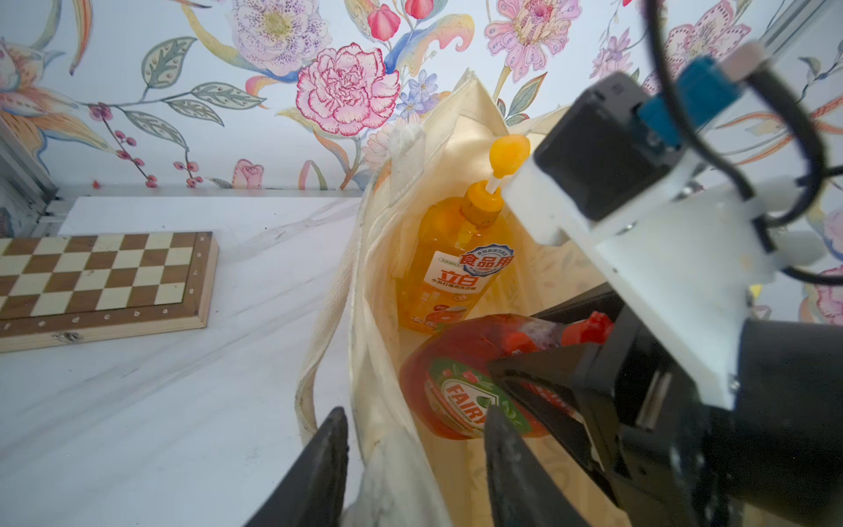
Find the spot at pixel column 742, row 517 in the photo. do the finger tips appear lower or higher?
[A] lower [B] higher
B
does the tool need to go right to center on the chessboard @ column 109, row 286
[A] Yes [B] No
B
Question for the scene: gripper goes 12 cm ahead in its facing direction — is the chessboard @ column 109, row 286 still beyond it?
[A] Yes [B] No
A
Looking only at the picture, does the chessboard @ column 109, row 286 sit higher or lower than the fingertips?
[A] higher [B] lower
A
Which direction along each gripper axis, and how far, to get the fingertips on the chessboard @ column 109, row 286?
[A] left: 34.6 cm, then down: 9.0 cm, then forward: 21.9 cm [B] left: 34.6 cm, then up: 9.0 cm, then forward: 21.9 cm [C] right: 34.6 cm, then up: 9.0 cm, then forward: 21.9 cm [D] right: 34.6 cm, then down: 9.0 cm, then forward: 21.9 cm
A
